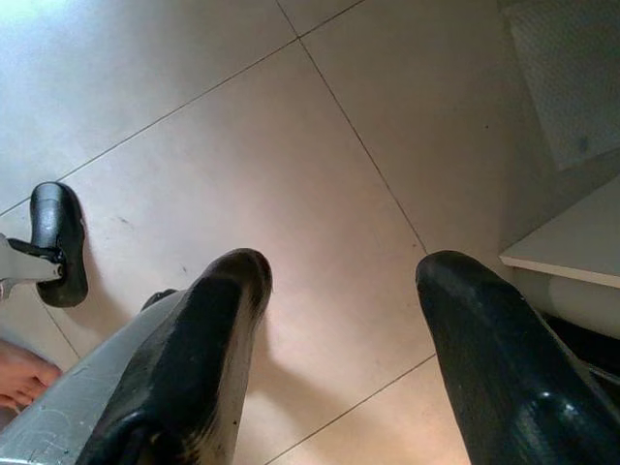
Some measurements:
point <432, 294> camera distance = 9.2 centimetres.
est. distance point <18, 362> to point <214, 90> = 50.8 centimetres.
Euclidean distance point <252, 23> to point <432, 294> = 63.8 centimetres.
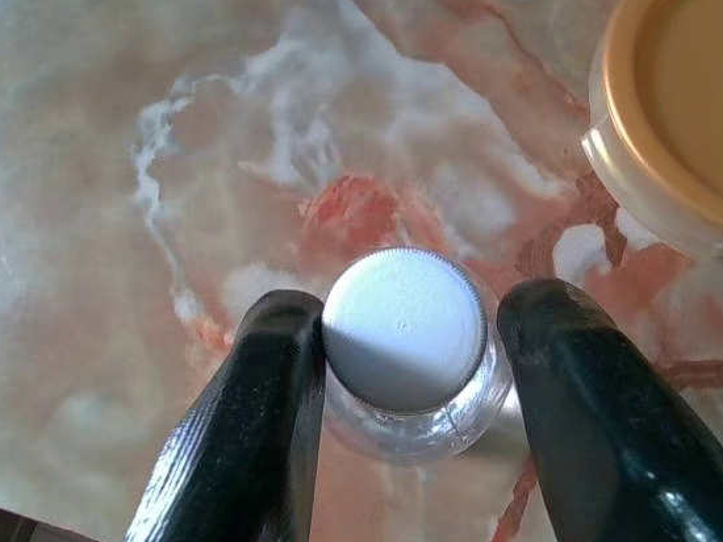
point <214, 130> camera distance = 26.2 centimetres.
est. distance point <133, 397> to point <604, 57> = 23.1 centimetres.
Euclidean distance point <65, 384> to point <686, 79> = 28.0 centimetres.
